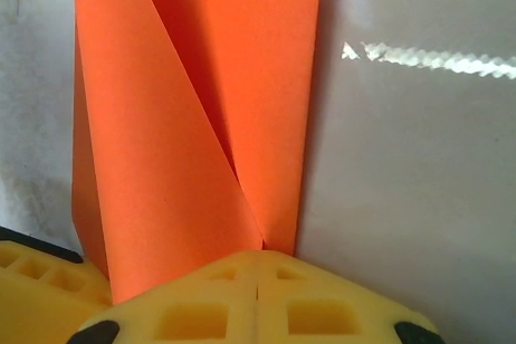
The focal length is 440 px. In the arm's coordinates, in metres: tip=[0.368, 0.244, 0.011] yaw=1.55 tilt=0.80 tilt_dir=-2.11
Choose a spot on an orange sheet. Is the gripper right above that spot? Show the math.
Orange sheet: at (196, 49)
Where the gripper would land: (265, 270)
Error right in the picture: about -0.013 m
Error up in the picture: about 0.048 m
Picture right, in the arm's axes = (cos(yaw), sin(yaw)) = (cos(1.55), sin(1.55)) = (0.021, 1.000)
Picture up, in the arm's axes = (-sin(yaw), cos(yaw)) = (-1.000, 0.021)
Move = error right * picture right + error up * picture up = -0.013 * (0.021, 1.000) + 0.048 * (-1.000, 0.021) = (-0.048, -0.012) m
Target = tip + move = (0.368, 0.244) + (-0.048, -0.012) = (0.320, 0.232) m
Length of the move = sqrt((-0.048)^2 + (-0.012)^2) = 0.049 m
Lined up (within 0.02 m)? 0.049 >= 0.02, so no
